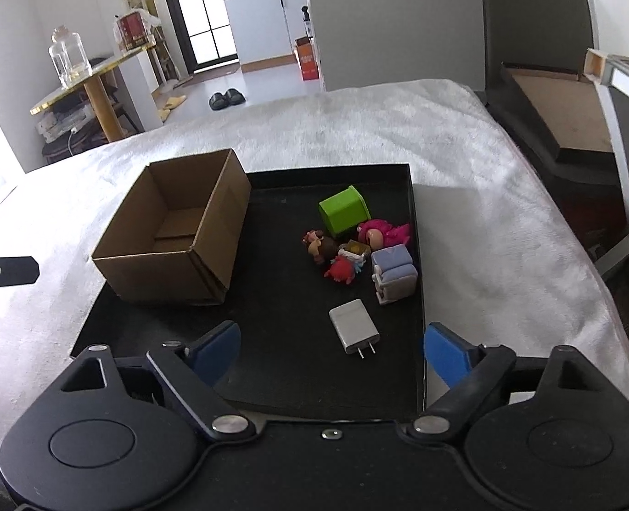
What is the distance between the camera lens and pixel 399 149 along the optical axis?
0.583 m

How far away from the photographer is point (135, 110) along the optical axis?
177.4 centimetres

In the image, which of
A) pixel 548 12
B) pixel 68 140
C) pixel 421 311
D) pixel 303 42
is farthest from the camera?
pixel 303 42

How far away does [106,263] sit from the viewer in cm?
35.6

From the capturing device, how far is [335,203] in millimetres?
426

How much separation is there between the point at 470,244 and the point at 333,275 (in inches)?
7.03

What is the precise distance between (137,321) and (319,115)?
0.586 metres

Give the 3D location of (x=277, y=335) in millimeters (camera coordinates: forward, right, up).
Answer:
(369, -42, -89)

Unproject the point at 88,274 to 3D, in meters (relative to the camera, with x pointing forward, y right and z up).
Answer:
(0.506, -0.399, -0.037)

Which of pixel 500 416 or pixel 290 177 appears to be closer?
pixel 500 416

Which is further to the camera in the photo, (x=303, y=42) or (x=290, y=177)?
(x=303, y=42)

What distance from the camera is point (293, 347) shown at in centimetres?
35.6

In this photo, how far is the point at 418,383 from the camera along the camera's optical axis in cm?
29.8

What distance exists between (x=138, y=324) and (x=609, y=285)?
93.2 centimetres

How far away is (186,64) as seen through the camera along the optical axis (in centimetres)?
312.3

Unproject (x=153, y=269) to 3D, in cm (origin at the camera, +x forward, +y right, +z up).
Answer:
(35.5, -18.1, -1.7)

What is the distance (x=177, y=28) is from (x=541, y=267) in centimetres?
386.0

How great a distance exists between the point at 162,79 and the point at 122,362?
3802mm

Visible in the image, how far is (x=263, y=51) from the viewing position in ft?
8.754

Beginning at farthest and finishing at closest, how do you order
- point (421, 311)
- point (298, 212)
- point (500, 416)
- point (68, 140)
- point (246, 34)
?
point (246, 34)
point (68, 140)
point (298, 212)
point (421, 311)
point (500, 416)

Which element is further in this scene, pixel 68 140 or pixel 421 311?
pixel 68 140

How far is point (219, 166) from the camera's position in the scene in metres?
0.485

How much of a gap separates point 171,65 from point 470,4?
3.017m
